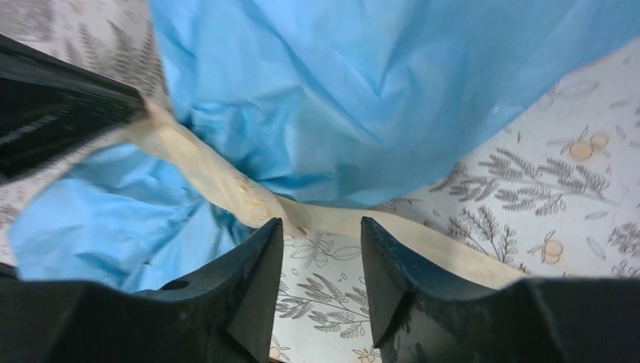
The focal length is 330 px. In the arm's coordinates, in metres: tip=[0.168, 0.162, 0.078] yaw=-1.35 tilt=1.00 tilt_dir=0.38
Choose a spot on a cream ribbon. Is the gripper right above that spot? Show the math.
Cream ribbon: pixel (161, 136)
Where the gripper would land: (339, 223)
Offset right in the image ≈ -0.098 m
Offset up in the image ≈ 0.051 m
Image right, in the arm's axes = (cos(yaw), sin(yaw)) = (cos(-1.35), sin(-1.35)) = (0.219, -0.976)
Image up, in the arm's axes = (-sin(yaw), cos(yaw)) = (0.976, 0.219)
Move = offset right * image right + offset up * image up = -0.098 * (0.219, -0.976) + 0.051 * (0.976, 0.219) = (0.028, 0.107) m
New position = tip + move = (0.168, 0.162) + (0.028, 0.107) = (0.196, 0.269) m
Length of the move = sqrt(0.028^2 + 0.107^2) = 0.111 m
Lined up (within 0.02 m)? 0.111 >= 0.02, so no
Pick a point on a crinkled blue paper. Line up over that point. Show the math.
Crinkled blue paper: pixel (340, 94)
Where the gripper would land: (339, 223)
Offset right in the image ≈ 0.009 m
Offset up in the image ≈ 0.060 m
Image right, in the arm's axes = (cos(yaw), sin(yaw)) = (cos(-1.35), sin(-1.35)) = (0.219, -0.976)
Image up, in the arm's axes = (-sin(yaw), cos(yaw)) = (0.976, 0.219)
Move = offset right * image right + offset up * image up = 0.009 * (0.219, -0.976) + 0.060 * (0.976, 0.219) = (0.061, 0.004) m
New position = tip + move = (0.168, 0.162) + (0.061, 0.004) = (0.229, 0.166) m
Length of the move = sqrt(0.061^2 + 0.004^2) = 0.061 m
Lined up before moving (within 0.02 m)? 0.061 >= 0.02, so no
